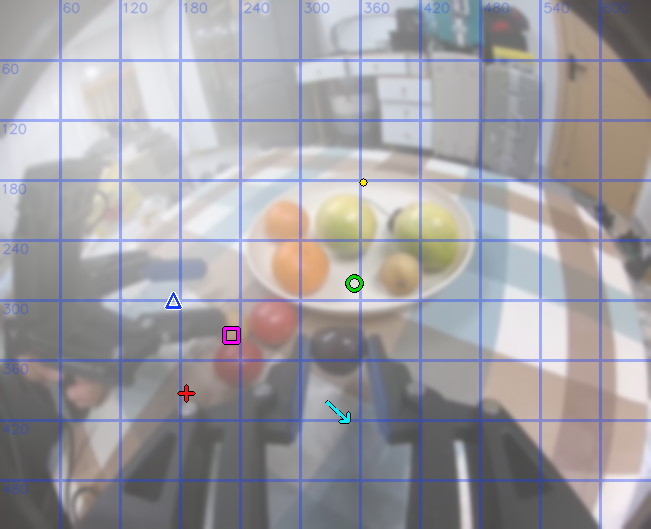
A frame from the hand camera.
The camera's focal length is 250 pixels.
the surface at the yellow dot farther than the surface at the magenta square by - 0.124 meters
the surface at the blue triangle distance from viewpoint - 0.209 meters
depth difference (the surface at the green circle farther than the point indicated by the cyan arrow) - 0.066 meters
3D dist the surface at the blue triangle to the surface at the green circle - 0.177 meters
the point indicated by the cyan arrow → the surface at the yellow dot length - 0.247 meters
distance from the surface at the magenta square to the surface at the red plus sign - 0.060 meters
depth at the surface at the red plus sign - 0.143 meters
